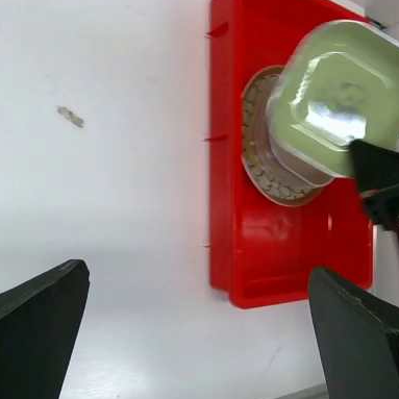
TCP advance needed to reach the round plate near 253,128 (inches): 14.3
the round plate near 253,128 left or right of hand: right
